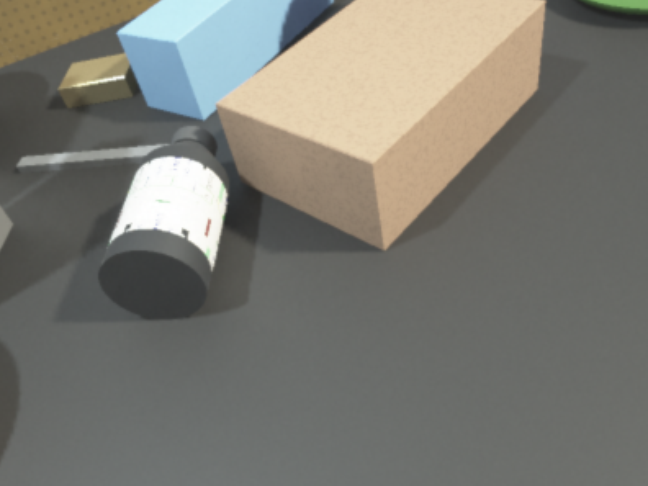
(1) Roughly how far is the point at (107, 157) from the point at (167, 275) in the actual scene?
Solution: 17.6 cm.
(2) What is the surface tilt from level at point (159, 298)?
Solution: 90°.
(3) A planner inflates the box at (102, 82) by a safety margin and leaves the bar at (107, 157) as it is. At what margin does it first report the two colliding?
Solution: 7.4 cm.
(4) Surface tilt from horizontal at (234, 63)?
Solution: 90°.
